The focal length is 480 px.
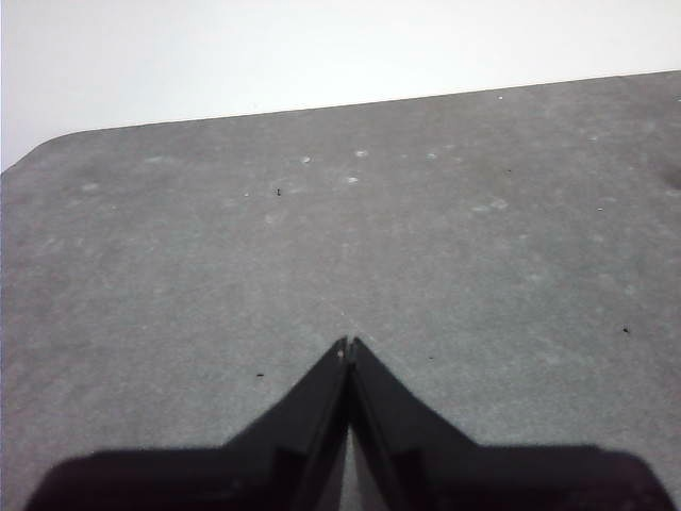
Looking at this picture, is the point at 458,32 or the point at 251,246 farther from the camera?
the point at 458,32

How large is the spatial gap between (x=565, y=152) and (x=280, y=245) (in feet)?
1.062

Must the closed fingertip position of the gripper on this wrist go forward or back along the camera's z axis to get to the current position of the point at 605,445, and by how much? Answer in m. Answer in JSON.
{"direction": "forward", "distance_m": 0.094}

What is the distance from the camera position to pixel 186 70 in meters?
0.658

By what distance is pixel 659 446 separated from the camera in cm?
22.5

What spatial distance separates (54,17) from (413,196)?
51.1cm

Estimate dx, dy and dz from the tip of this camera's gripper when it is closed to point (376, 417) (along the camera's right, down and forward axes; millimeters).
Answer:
(5, 3, -45)

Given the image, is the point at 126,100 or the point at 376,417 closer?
the point at 376,417

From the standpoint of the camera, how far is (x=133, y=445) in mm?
246

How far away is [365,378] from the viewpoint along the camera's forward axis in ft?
0.344

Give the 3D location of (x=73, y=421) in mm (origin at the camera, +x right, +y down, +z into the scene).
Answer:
(-148, 89, 262)

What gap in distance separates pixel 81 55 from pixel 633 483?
749 millimetres

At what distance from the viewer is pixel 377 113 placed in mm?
670

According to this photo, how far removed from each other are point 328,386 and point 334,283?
24.8 centimetres

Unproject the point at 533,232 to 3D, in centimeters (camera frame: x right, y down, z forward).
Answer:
(14.8, -1.9, 38.7)

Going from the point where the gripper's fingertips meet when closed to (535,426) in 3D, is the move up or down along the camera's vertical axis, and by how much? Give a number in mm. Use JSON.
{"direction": "down", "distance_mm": 57}

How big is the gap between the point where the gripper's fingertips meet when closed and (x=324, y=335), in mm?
173

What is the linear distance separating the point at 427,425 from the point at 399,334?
0.215 m

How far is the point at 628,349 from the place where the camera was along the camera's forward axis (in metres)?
0.276

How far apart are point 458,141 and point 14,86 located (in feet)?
1.920

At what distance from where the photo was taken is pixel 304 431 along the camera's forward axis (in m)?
0.083

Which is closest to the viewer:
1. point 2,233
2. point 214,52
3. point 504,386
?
point 504,386

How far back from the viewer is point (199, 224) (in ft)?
1.437

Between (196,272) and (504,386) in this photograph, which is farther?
(196,272)

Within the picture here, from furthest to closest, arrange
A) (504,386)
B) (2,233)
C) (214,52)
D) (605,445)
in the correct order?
(214,52) > (2,233) > (504,386) > (605,445)

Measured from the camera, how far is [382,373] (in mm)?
108

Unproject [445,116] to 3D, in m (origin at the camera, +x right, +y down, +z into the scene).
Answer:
(0.127, -0.184, 0.637)
